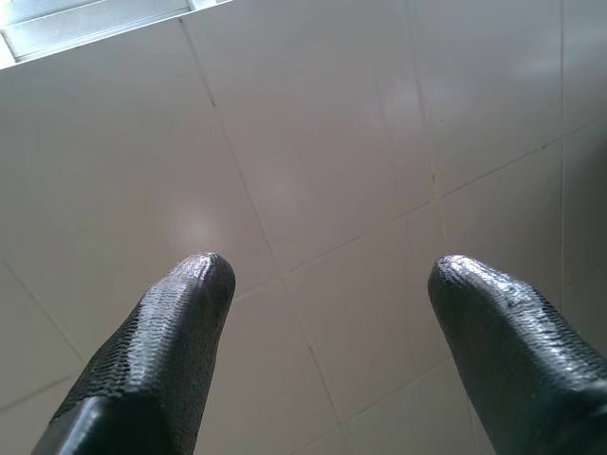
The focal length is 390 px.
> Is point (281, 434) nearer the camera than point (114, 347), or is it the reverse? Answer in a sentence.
The nearer to the camera, of point (281, 434) and point (114, 347), is point (114, 347).
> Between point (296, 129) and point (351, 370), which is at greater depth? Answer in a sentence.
Between point (296, 129) and point (351, 370), the more distant from the lens is point (351, 370).
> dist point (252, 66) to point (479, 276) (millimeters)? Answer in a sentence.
The 3D distance between point (252, 66) and point (479, 276) comes to 281 millimeters.
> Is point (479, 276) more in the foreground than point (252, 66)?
yes
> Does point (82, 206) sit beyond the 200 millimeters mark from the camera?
yes
